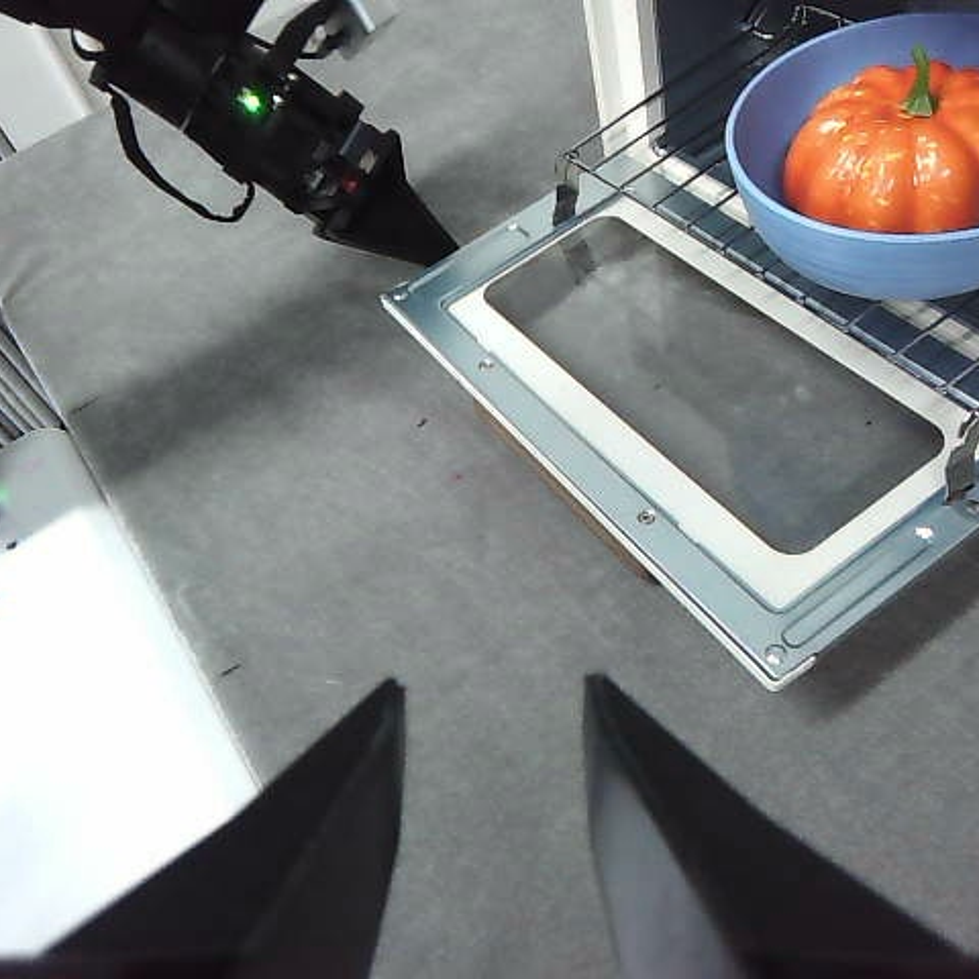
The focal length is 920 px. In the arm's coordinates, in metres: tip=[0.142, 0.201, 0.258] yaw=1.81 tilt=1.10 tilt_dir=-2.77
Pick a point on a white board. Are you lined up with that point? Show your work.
White board: at (3, 753)
Going straight down, the gripper lands: below the picture
Offset right in the picture ≈ -0.279 m
Offset up in the picture ≈ 0.119 m
Picture right, in the arm's axes = (cos(yaw), sin(yaw)) = (cos(1.81), sin(1.81)) = (-0.237, 0.972)
Picture up, in the arm's axes = (-sin(yaw), cos(yaw)) = (-0.972, -0.237)
Move = offset right × picture right + offset up × picture up = -0.279 × (-0.237, 0.972) + 0.119 × (-0.972, -0.237) = (-0.050, -0.299) m
Goal = tip + move = (0.142, 0.201) + (-0.050, -0.299) = (0.092, -0.098) m
Distance to move = √((-0.050)² + (-0.299)²) = 0.303 m
Lined up (within 0.02 m)? 0.303 ≥ 0.02, so no
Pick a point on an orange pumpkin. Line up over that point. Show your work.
Orange pumpkin: at (904, 145)
Going straight down, the gripper lands: below the picture
Offset right in the picture ≈ 0.125 m
Offset up in the picture ≈ 0.244 m
Picture right, in the arm's axes = (cos(yaw), sin(yaw)) = (cos(1.81), sin(1.81)) = (-0.237, 0.972)
Picture up, in the arm's axes = (-sin(yaw), cos(yaw)) = (-0.972, -0.237)
Move = offset right × picture right + offset up × picture up = 0.125 × (-0.237, 0.972) + 0.244 × (-0.972, -0.237) = (-0.267, 0.064) m
Goal = tip + move = (0.142, 0.201) + (-0.267, 0.064) = (-0.125, 0.265) m
Distance to move = √((-0.267)² + 0.064²) = 0.275 m
Lined up before the move (within 0.02 m)? 0.275 ≥ 0.02, so no
